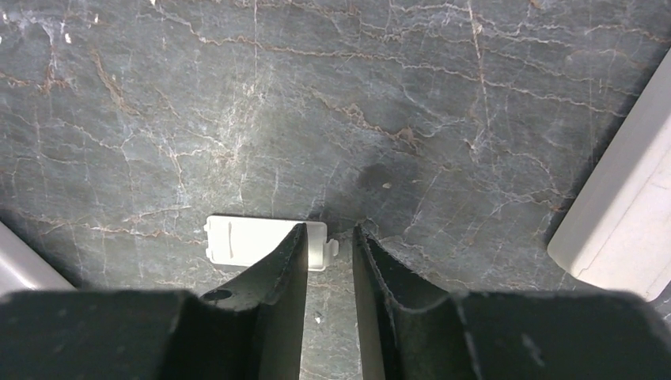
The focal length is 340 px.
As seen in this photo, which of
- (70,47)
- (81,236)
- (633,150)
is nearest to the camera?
(633,150)

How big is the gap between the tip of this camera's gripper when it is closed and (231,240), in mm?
48

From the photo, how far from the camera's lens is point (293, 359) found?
0.091 meters

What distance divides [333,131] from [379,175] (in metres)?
0.027

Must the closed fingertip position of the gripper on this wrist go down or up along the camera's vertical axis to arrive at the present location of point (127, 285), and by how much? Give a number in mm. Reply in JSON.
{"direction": "down", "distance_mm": 31}

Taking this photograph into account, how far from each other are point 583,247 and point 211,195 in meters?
0.152

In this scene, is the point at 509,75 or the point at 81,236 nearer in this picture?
the point at 509,75

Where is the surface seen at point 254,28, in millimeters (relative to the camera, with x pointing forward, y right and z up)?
(134, -31, 64)

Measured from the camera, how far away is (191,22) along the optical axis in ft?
0.443

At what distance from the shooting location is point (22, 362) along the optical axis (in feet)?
0.099

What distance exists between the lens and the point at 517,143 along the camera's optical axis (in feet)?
0.448

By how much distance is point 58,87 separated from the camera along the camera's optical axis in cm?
14.8

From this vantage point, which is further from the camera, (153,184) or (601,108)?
(153,184)

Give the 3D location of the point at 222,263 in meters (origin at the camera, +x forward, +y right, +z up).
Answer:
(0.164, -0.053, -0.035)

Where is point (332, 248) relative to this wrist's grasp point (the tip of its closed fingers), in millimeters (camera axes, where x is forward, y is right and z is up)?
(7, 1, -9)

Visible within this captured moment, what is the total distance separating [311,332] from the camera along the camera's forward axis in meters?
0.171

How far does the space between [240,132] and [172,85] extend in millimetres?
34

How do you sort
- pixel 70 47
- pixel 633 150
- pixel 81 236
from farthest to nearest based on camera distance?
pixel 81 236 → pixel 70 47 → pixel 633 150

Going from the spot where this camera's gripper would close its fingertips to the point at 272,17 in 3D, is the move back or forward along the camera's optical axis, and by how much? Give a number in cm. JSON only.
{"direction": "back", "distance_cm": 1.8}

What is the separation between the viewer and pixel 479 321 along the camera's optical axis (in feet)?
0.107

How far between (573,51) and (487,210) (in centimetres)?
6.7

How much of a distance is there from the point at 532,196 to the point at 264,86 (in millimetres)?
120

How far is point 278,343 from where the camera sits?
0.212 ft

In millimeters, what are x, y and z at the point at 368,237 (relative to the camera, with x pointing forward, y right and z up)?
(126, 13, -17)

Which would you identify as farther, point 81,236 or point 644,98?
point 81,236

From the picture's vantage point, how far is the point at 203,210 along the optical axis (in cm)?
15.8

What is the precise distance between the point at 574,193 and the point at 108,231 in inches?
8.33
